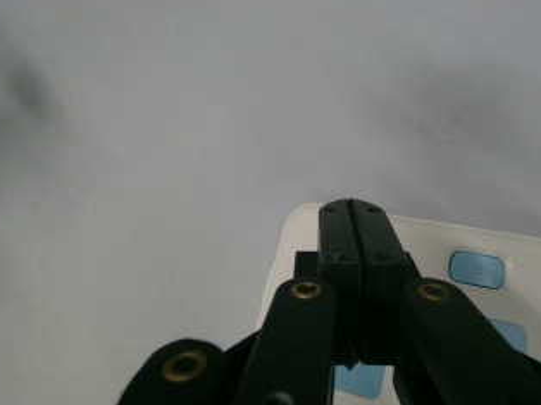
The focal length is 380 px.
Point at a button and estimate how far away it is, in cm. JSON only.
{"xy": [476, 269], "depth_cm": 13.0}
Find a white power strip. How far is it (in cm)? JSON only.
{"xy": [536, 305], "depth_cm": 12.2}
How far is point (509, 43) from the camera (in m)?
0.192
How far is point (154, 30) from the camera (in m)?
0.262
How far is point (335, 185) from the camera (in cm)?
18.6
